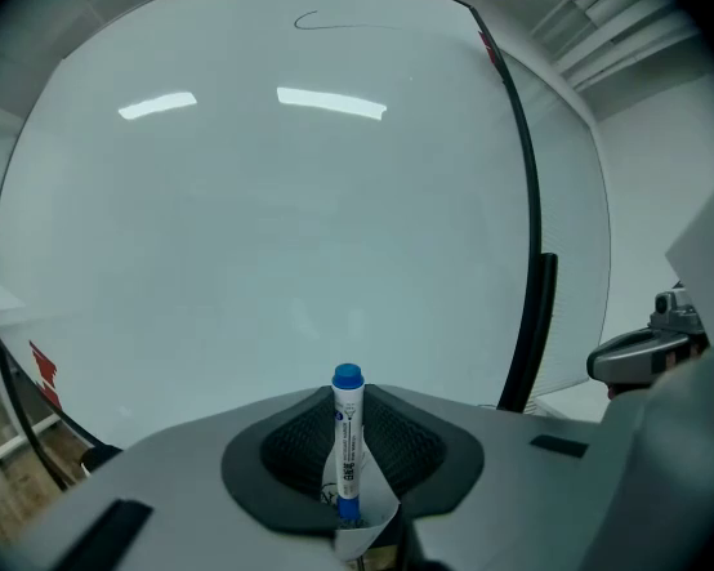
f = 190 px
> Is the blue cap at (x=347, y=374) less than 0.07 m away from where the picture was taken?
no
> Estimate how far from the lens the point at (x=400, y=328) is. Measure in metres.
0.138 m
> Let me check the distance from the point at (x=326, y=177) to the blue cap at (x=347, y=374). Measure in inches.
5.0 in
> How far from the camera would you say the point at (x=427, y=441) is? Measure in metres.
0.060 m
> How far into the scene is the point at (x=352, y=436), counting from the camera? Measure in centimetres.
10.0 cm
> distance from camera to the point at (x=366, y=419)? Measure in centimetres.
9.9 cm
